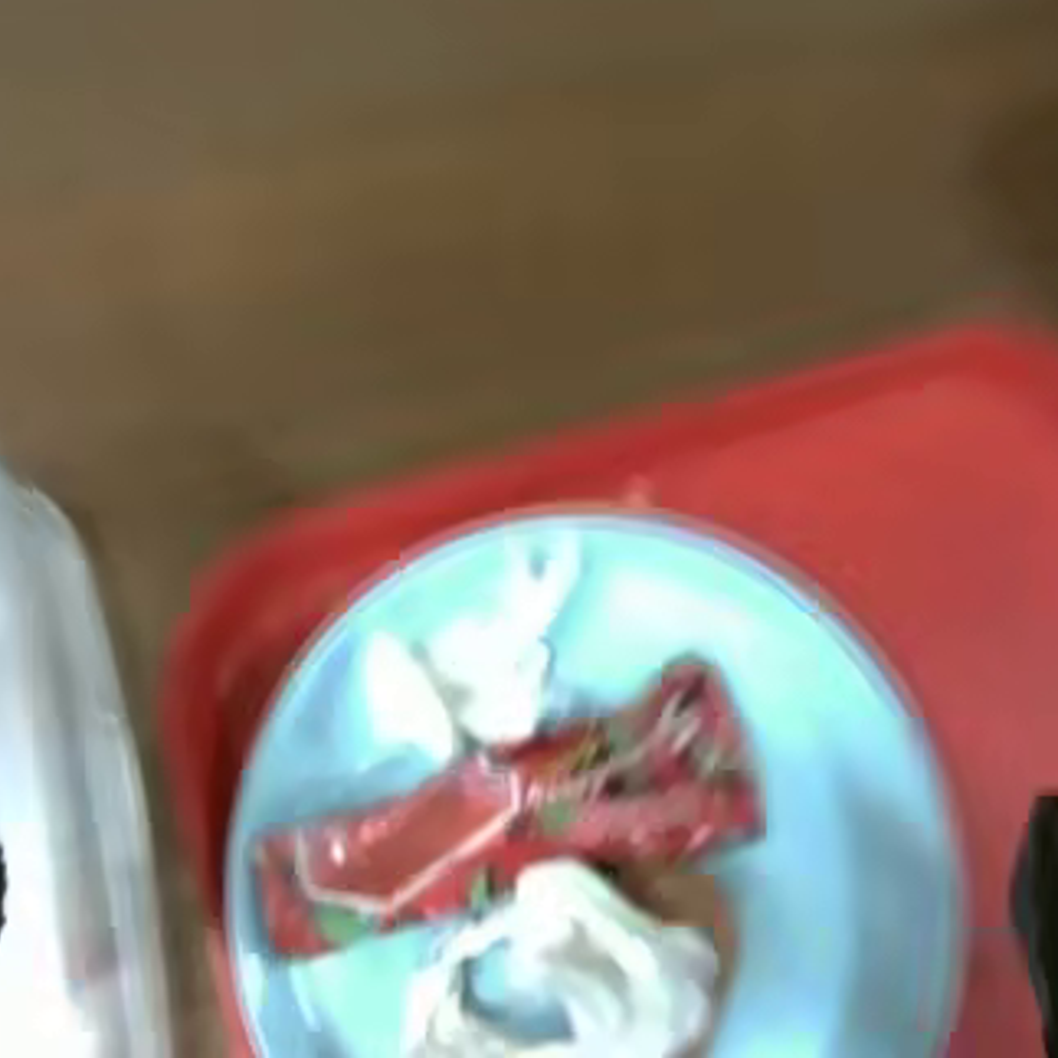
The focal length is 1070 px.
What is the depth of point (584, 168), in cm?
36.5
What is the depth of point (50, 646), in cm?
27.4
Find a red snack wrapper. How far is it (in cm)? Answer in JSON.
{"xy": [522, 823], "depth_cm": 27.5}
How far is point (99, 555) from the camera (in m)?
0.312
